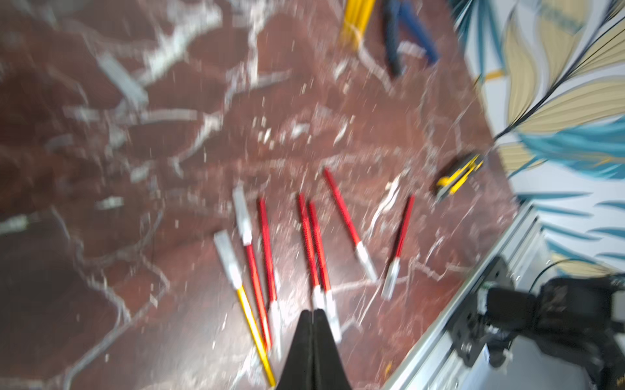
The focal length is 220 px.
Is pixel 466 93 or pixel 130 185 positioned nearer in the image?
pixel 130 185

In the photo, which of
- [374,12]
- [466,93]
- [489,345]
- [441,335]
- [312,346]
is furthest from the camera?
[466,93]

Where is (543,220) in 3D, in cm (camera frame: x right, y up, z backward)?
(55.7, -5.8, -52.1)

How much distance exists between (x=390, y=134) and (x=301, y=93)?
0.487ft

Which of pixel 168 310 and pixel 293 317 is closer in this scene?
pixel 168 310

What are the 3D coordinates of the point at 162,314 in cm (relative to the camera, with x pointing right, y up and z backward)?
(-11.9, -9.1, -17.6)

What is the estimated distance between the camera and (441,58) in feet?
1.376

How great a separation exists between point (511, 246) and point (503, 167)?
16.1cm

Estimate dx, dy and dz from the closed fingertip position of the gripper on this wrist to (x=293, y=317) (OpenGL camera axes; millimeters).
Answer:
(-18, -68, -129)

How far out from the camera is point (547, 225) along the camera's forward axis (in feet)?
1.697

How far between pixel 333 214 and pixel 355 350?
0.149m

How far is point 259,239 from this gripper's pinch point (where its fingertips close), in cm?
13.3

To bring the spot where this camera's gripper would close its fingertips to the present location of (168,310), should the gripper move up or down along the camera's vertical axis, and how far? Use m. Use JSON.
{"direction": "down", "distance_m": 0.038}

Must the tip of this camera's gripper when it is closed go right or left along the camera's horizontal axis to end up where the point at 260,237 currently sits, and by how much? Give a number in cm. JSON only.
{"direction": "left", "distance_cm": 5.0}

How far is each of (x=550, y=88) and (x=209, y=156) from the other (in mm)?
638

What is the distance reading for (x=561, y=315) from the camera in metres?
0.263

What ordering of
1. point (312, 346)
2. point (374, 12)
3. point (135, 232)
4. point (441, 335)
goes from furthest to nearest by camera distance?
point (374, 12)
point (441, 335)
point (135, 232)
point (312, 346)

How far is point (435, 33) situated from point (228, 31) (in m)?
0.402

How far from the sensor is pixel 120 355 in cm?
16.1

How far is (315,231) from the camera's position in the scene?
0.791ft

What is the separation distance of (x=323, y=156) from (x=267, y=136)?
7.1cm

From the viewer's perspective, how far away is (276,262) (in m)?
0.224

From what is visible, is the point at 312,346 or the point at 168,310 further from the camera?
the point at 168,310

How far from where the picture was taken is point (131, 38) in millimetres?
190

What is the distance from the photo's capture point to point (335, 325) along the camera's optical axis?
0.233 metres

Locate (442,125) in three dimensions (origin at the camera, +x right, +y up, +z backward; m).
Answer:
(0.237, 0.116, -0.392)

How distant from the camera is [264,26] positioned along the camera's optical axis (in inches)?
9.91
